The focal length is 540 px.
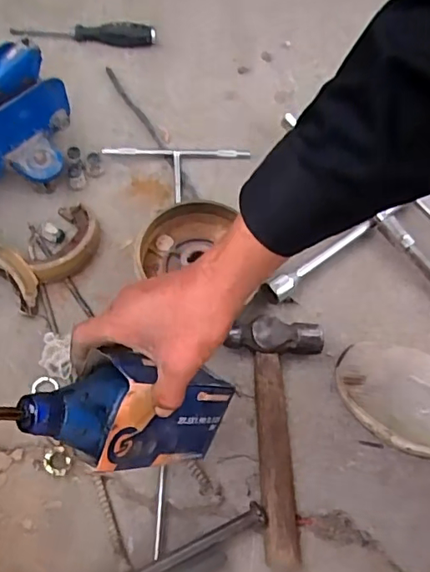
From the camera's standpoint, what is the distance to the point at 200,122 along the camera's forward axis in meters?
0.744

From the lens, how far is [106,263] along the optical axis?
642 mm

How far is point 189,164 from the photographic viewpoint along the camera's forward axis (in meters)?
0.716

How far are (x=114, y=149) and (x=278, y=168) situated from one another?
0.406 metres

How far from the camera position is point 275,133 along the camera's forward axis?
749 millimetres

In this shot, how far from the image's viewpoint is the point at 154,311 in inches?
14.84

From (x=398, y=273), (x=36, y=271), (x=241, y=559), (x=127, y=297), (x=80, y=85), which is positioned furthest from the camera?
(x=80, y=85)

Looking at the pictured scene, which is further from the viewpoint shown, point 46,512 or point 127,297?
point 46,512

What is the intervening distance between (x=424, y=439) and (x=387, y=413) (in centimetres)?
4.3

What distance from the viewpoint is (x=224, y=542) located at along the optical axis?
51.7cm

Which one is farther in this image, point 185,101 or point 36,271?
point 185,101

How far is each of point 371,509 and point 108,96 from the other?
2.008 ft

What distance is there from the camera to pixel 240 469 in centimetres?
54.6

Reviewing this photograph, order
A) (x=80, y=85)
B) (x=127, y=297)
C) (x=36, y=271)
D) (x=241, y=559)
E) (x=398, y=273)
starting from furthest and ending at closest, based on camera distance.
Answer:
1. (x=80, y=85)
2. (x=398, y=273)
3. (x=36, y=271)
4. (x=241, y=559)
5. (x=127, y=297)

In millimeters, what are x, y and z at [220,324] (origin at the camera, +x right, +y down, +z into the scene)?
(4, 27, 370)

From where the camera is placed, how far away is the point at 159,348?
377mm

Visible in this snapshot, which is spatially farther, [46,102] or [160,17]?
[160,17]

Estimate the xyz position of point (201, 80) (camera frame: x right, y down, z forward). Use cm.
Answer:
(-2.0, -28.8, 77.6)

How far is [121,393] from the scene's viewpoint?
1.304 ft

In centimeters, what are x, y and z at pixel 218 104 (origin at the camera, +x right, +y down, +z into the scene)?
(0.3, -24.9, 76.1)

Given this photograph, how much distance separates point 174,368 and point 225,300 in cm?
6.0

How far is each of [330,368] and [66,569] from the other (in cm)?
34.3

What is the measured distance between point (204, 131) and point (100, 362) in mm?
419
